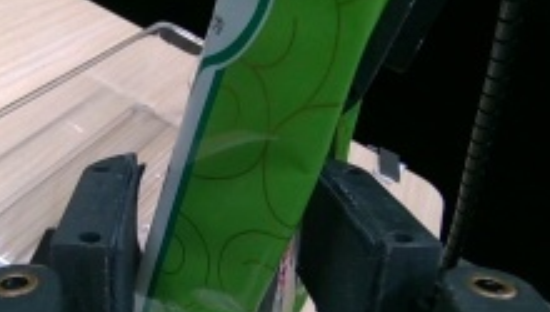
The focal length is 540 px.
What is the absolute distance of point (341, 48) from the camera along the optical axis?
2.98 inches

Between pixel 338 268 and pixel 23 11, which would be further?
pixel 23 11

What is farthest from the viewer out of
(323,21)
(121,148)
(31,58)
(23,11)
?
(23,11)

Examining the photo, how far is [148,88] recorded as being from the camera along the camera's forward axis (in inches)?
18.76

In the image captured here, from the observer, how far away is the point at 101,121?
1.363ft

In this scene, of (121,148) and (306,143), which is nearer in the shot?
(306,143)

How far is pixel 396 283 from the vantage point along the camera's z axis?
8.2 cm

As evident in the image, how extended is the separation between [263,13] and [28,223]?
0.934ft

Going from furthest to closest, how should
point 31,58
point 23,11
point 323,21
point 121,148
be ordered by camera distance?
point 23,11, point 31,58, point 121,148, point 323,21

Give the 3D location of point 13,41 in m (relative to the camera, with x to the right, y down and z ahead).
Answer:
(-0.226, -0.101, 0.451)

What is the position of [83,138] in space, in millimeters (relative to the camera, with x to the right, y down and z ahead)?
(-142, -14, 391)

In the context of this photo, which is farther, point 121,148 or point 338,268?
point 121,148

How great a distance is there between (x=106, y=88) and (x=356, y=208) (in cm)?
39.7

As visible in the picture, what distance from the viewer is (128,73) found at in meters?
0.484

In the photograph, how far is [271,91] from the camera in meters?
0.077

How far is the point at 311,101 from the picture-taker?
3.06 inches

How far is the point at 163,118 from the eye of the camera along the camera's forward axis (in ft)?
1.476

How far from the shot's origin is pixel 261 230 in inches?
3.26

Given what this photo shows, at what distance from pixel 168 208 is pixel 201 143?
1.1 cm

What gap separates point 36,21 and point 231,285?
0.470 m

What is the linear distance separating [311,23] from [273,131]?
1.5 centimetres

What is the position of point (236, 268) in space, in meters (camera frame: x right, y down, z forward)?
(-0.007, 0.020, 0.096)

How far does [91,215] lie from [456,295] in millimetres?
55
